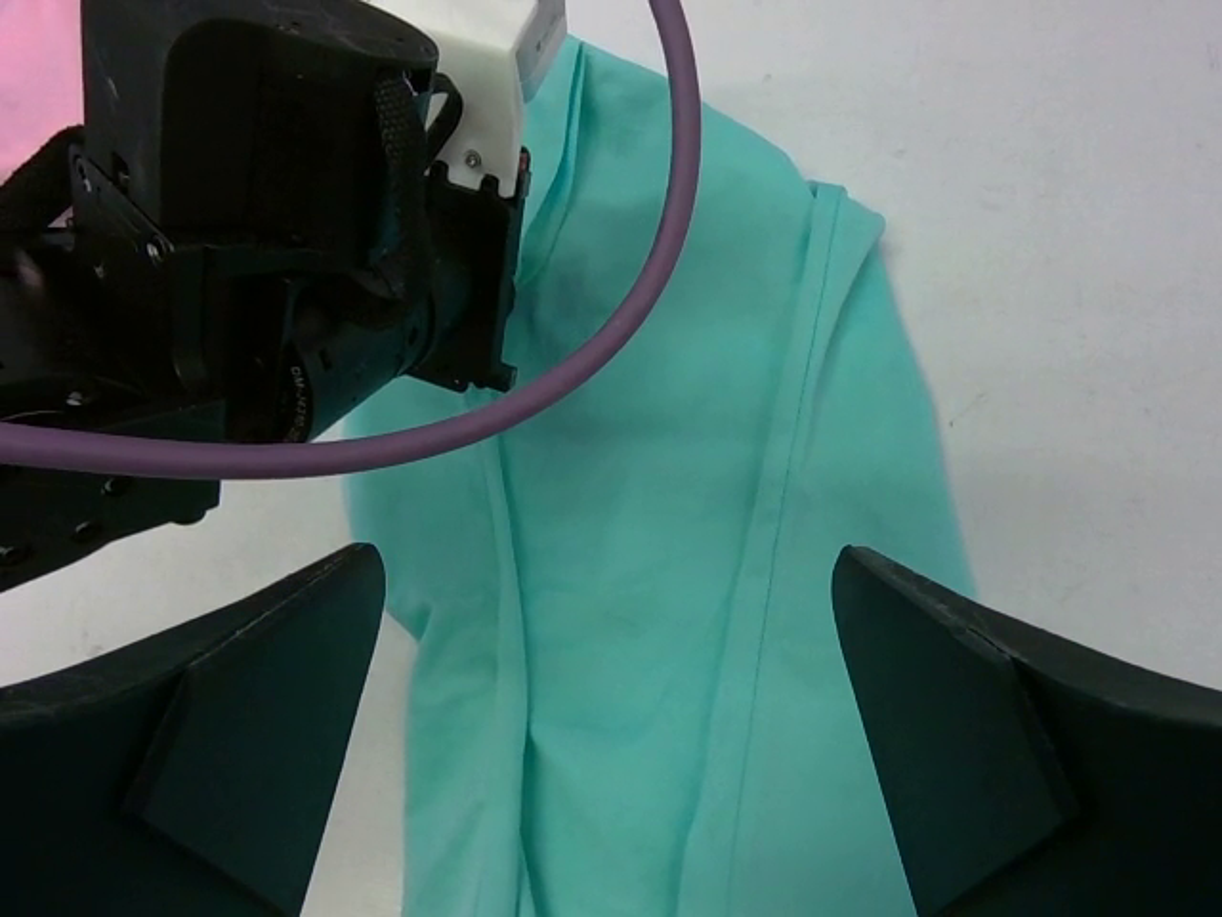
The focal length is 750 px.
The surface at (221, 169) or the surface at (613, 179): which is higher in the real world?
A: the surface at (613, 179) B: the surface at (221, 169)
B: the surface at (221, 169)

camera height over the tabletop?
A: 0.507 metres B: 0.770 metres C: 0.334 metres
C: 0.334 metres

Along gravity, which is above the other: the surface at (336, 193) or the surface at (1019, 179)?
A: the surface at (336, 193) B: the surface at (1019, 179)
A: the surface at (336, 193)

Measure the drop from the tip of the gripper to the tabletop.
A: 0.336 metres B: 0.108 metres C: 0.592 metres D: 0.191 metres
D: 0.191 metres

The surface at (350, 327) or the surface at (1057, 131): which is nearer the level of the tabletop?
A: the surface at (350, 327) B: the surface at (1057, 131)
B: the surface at (1057, 131)

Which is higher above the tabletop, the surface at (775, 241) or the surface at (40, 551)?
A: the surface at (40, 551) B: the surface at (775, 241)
A: the surface at (40, 551)

